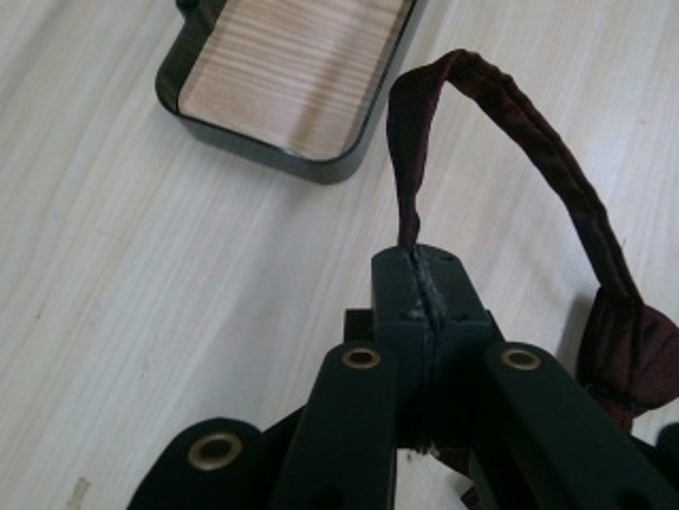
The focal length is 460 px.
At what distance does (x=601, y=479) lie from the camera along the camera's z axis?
0.05 m

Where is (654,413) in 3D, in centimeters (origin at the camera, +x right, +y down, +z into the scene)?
(14.3, 7.2, 19.8)

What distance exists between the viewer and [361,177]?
9.02 inches

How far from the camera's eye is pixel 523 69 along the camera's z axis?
0.768ft

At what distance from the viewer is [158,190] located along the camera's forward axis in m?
0.23

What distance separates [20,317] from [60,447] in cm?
6.4

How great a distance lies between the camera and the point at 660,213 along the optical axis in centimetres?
21.4

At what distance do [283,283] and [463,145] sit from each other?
11.3 cm

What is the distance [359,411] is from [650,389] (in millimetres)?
176

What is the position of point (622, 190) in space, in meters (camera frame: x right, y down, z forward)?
(0.140, -0.032, 0.218)

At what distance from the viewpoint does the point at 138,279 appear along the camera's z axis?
0.23 metres

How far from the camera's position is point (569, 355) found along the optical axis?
0.20m

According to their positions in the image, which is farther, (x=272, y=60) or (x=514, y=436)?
(x=272, y=60)

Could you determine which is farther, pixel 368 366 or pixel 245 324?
pixel 245 324

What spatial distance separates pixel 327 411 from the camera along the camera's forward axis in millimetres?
63

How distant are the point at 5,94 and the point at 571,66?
299mm

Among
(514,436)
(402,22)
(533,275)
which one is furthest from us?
(402,22)

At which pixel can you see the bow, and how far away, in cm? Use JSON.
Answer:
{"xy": [637, 351], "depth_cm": 18.5}
